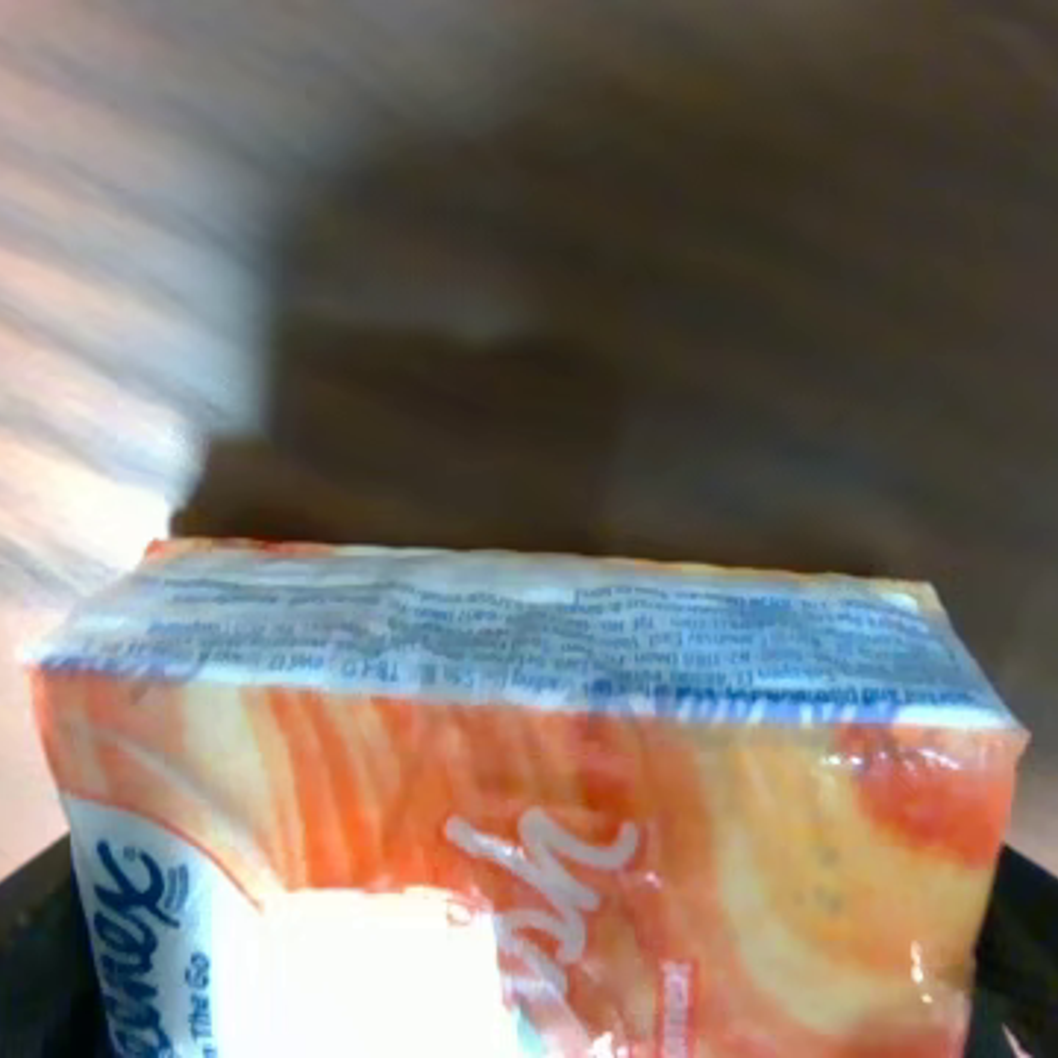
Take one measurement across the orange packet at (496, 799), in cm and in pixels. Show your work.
Real span: about 6.4 cm
Edge pixels: (63, 799), (1009, 799)
Span in the image = 1009 - 63 = 946 px
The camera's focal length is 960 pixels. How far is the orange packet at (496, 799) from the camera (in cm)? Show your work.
Depth = focal length * real span / span in the image = 960 * 6.4 / 946 = 6.5 cm
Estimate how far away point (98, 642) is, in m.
0.066
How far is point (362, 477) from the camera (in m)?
0.092
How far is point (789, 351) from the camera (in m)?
0.081
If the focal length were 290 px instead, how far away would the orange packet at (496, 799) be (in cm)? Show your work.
Depth = focal length * real span / span in the image = 290 * 6.4 / 946 = 2.0 cm
